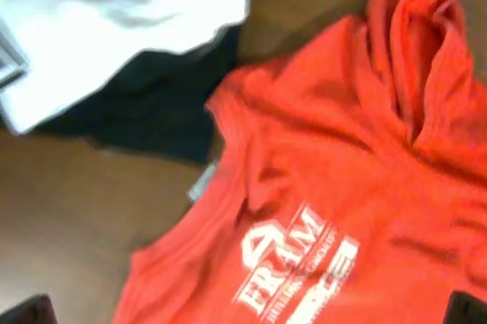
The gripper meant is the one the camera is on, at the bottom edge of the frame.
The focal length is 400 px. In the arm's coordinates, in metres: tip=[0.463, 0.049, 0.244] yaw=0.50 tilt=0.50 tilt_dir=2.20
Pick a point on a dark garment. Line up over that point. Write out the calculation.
Dark garment: pixel (144, 116)
Where the gripper would land: (273, 223)
Offset right in the image ~ -0.105 m
Offset up in the image ~ 0.088 m
Image right, in the arm's axes = (cos(yaw), sin(yaw)) = (cos(0.50), sin(0.50)) = (0.878, 0.479)
Image up, in the arm's axes = (-sin(yaw), cos(yaw)) = (-0.479, 0.878)
Move = offset right * image right + offset up * image up = -0.105 * (0.878, 0.479) + 0.088 * (-0.479, 0.878) = (-0.134, 0.027) m
Goal = tip + move = (0.463, 0.049) + (-0.134, 0.027) = (0.329, 0.076) m
Distance to move = sqrt((-0.134)**2 + 0.027**2) = 0.137 m
Lined up before the move (within 0.02 m)? 0.137 >= 0.02, so no
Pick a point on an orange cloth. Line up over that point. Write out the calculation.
Orange cloth: pixel (388, 201)
Where the gripper would land: (273, 223)
Offset right in the image ~ 0.098 m
Offset up in the image ~ 0.021 m
Image right, in the arm's axes = (cos(yaw), sin(yaw)) = (cos(0.50), sin(0.50)) = (0.878, 0.479)
Image up, in the arm's axes = (-sin(yaw), cos(yaw)) = (-0.479, 0.878)
Move = offset right * image right + offset up * image up = 0.098 * (0.878, 0.479) + 0.021 * (-0.479, 0.878) = (0.076, 0.065) m
Goal = tip + move = (0.463, 0.049) + (0.076, 0.065) = (0.539, 0.114) m
Distance to move = sqrt(0.076**2 + 0.065**2) = 0.100 m
Lined up before the move (within 0.02 m)? 0.100 >= 0.02, so no
